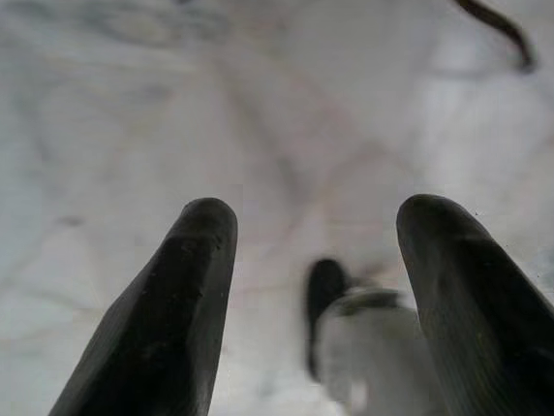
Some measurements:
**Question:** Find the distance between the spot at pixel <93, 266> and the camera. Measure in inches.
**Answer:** 24.8 in or so.

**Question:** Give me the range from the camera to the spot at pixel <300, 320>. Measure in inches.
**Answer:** I'd estimate 23.9 in.

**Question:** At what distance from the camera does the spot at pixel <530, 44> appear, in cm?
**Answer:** I'd estimate 70.7 cm.

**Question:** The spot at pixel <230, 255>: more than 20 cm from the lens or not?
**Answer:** no

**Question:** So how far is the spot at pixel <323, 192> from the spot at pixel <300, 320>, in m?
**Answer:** Estimated: 0.203 m.

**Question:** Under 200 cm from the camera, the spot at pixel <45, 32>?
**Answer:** yes

